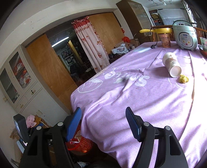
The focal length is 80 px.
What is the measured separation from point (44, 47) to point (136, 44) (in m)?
2.374

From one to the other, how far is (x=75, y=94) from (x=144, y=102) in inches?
13.17

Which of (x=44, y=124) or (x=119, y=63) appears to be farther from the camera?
(x=44, y=124)

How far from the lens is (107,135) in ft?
0.531

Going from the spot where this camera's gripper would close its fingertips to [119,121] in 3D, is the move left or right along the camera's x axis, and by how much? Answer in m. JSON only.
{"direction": "right", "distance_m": 0.037}

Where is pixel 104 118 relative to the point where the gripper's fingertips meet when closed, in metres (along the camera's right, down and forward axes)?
(0.001, 0.047, 0.084)

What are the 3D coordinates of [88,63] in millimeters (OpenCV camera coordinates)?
(-685, -1108, 3378)

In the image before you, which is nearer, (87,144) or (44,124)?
(87,144)

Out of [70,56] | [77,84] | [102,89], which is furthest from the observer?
[70,56]

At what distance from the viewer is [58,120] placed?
4.287ft

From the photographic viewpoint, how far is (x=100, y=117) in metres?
0.220

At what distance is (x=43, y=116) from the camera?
1.107 m

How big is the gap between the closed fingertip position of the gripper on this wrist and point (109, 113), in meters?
0.100

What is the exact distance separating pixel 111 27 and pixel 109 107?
8.224ft

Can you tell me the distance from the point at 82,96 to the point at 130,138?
273 mm

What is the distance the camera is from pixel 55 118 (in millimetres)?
1273

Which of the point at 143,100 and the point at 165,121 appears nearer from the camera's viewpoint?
the point at 165,121

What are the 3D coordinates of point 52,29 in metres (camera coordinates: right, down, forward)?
(-1.551, -1.784, 1.514)

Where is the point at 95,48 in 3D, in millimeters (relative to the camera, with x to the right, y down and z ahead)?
(-222, -982, 1770)

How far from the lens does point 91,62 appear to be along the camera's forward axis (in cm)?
189.9

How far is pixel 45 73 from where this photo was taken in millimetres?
1318

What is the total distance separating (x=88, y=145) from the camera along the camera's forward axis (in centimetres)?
44.8

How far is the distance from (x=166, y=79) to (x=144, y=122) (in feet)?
0.776

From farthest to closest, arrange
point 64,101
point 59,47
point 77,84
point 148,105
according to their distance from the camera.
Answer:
point 59,47, point 77,84, point 64,101, point 148,105

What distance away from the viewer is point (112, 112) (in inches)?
8.65

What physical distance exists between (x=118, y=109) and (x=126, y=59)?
413mm

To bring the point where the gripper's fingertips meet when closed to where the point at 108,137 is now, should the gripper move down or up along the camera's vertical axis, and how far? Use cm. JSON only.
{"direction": "down", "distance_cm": 7.7}
